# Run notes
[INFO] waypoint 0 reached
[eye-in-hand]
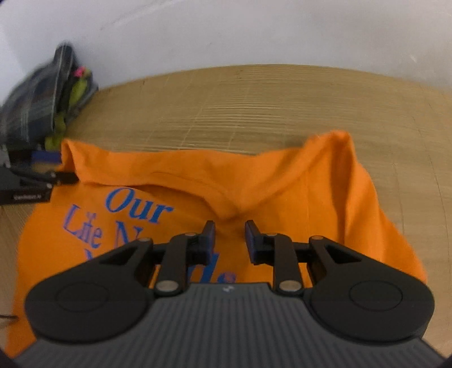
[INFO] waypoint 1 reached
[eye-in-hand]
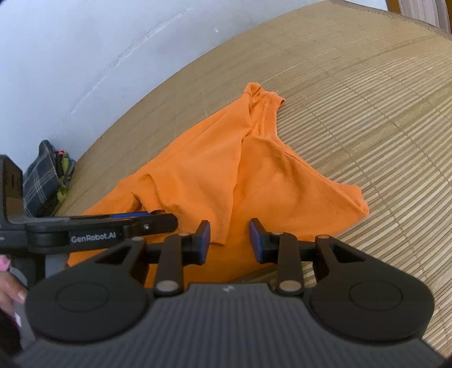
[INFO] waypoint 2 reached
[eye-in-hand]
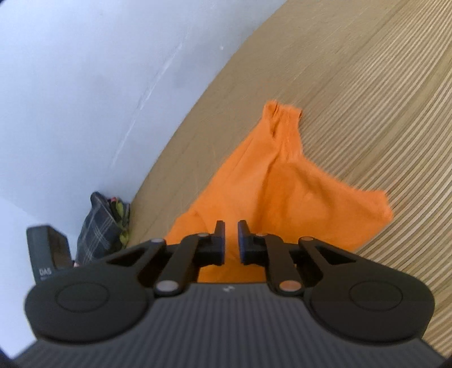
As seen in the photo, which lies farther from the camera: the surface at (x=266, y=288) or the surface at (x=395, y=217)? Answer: the surface at (x=395, y=217)
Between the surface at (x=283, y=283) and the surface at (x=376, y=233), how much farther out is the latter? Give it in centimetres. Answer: 7.3 cm
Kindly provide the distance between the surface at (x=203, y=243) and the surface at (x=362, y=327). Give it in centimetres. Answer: 7.9 cm
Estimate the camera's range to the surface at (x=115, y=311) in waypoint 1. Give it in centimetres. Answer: 4.4 cm
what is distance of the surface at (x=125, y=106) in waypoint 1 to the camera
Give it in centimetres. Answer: 58.6 cm
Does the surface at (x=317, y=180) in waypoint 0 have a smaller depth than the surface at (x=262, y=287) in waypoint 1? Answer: no
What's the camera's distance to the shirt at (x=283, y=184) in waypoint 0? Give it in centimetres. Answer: 16.5 cm
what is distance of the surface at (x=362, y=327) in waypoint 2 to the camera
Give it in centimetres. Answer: 3.9 cm
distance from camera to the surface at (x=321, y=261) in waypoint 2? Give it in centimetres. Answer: 7.2 cm
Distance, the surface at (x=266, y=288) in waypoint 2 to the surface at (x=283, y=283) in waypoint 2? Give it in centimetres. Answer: 0.6 cm
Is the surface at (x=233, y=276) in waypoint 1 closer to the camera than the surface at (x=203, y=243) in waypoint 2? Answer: no
